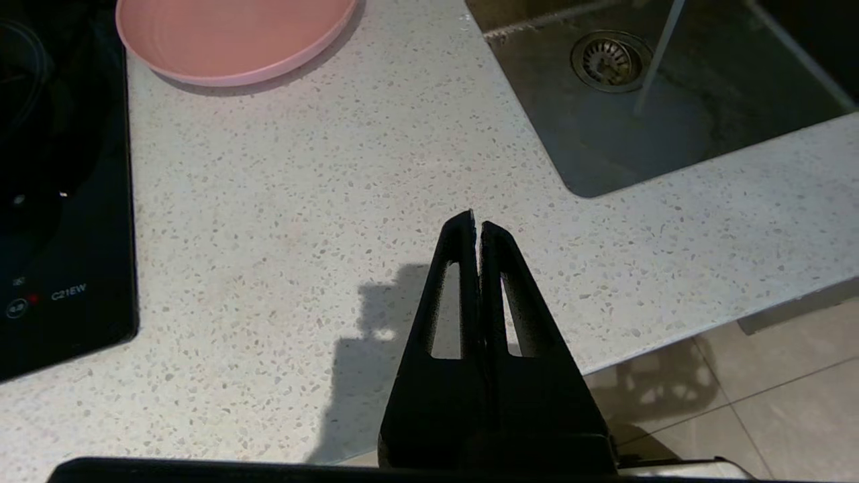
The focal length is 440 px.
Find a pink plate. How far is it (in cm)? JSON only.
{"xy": [235, 33], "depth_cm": 36.3}
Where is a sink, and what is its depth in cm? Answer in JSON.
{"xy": [705, 133], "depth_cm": 56.4}
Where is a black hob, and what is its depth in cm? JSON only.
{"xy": [60, 188], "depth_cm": 30.6}
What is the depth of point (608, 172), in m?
0.549
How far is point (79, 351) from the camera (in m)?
0.260
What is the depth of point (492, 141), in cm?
31.4
